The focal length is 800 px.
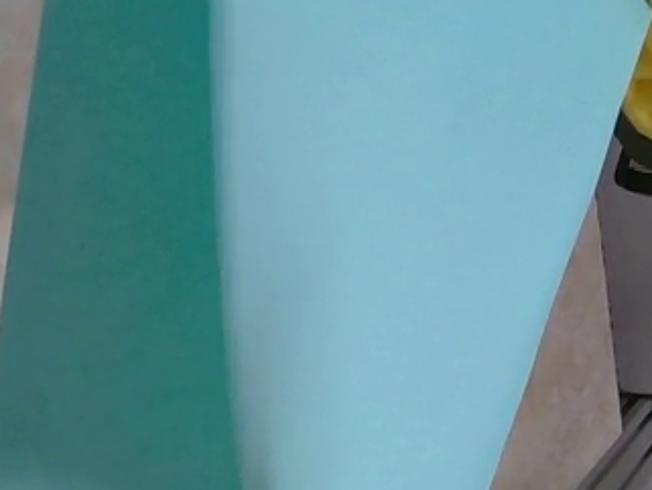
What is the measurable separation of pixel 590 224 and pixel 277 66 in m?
0.584

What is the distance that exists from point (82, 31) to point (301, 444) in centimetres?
5.9

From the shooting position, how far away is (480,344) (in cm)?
13.9

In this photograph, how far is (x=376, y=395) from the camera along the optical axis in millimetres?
122

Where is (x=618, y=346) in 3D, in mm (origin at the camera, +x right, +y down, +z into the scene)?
(267, 94, 745)

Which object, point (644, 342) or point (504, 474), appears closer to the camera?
point (504, 474)

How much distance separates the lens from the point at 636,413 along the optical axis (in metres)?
0.713

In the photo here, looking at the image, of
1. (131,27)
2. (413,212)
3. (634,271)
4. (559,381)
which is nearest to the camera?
(131,27)

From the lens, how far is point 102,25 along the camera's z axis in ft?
0.299

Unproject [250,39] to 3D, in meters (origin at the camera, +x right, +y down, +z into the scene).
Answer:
(-0.008, -0.023, 0.090)

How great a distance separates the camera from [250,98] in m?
0.091

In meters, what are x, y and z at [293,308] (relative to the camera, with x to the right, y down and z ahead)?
(-0.004, 0.008, 0.103)

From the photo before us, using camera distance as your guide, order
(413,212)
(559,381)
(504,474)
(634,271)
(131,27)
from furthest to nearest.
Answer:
(634,271)
(559,381)
(504,474)
(413,212)
(131,27)

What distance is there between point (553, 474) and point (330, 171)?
20.22 inches

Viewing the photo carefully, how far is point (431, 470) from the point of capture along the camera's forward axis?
14.2 cm

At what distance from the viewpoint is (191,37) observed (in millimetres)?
91

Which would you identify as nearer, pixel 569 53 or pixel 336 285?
pixel 336 285

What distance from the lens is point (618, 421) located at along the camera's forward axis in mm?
669

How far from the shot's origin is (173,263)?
10.0cm

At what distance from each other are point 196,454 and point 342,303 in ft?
0.096

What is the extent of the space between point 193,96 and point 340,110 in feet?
0.061

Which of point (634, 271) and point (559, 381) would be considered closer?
point (559, 381)

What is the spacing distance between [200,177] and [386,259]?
0.104ft
